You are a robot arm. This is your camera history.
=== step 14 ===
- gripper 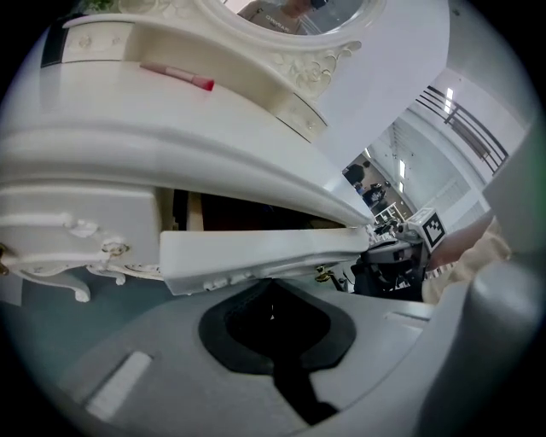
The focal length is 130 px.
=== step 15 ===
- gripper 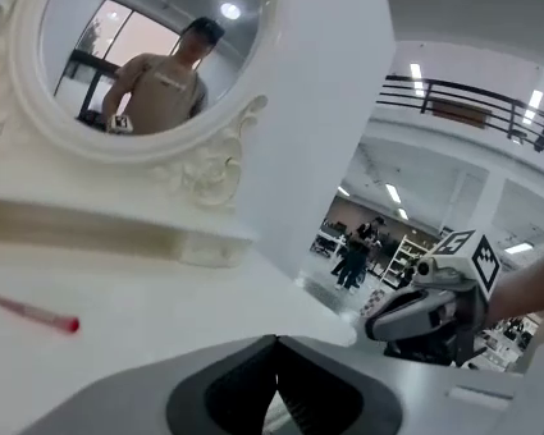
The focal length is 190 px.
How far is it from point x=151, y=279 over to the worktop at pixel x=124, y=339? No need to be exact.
The distance is about 0.13 metres.

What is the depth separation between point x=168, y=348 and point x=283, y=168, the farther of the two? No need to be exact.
by 0.47 metres

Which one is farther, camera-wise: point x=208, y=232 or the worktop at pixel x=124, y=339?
Looks like point x=208, y=232.

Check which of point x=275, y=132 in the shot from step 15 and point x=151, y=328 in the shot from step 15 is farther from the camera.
Point x=275, y=132 in the shot from step 15.

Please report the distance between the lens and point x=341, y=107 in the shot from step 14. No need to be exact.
Somewhere near 0.41 metres.

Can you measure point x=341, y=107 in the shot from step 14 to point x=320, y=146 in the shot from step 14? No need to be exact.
Best guess: 0.21 metres.

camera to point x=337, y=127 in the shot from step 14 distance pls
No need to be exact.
It's about 0.50 metres away.

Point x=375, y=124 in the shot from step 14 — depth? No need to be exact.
Somewhere near 0.52 metres.

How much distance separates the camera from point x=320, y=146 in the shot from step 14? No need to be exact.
It's roughly 0.58 metres from the lens.

